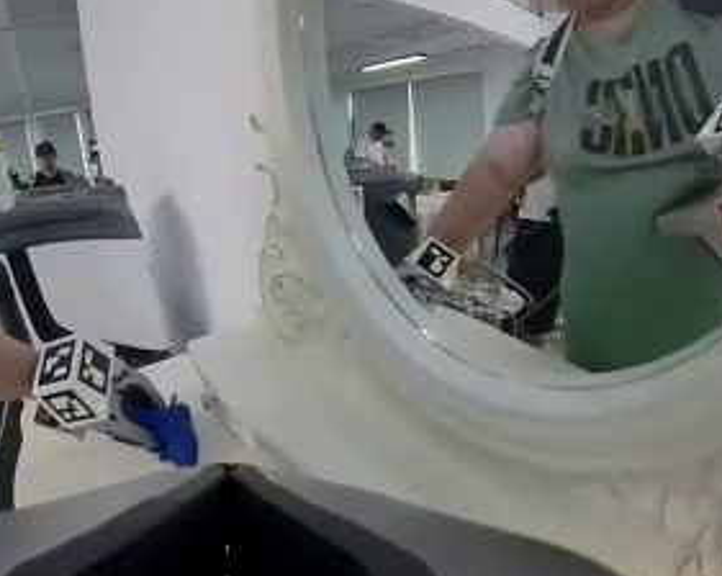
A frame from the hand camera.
Prompt: how far is pixel (x=250, y=261) from the cloth seen at (x=176, y=438) in real life
Answer in m. Digits only.
Response: 0.322

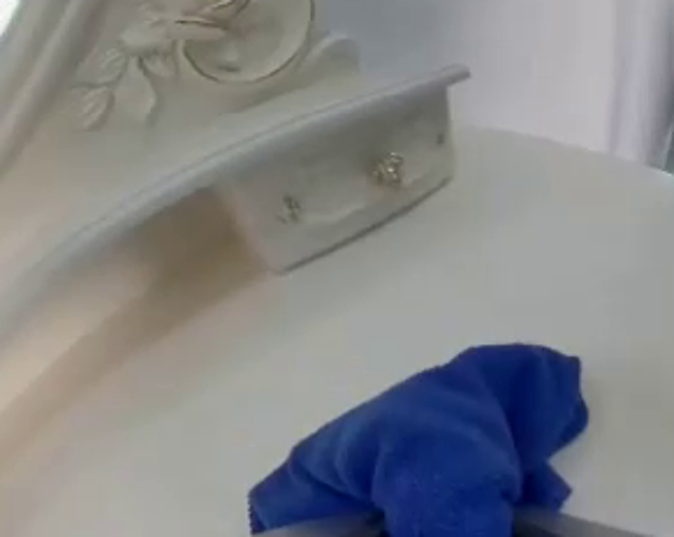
Prompt: how far is pixel (x=499, y=271) from the fuzzy blue microfiber cloth seen at (x=455, y=475) in real life
Answer in m. Digits only.
Response: 0.140

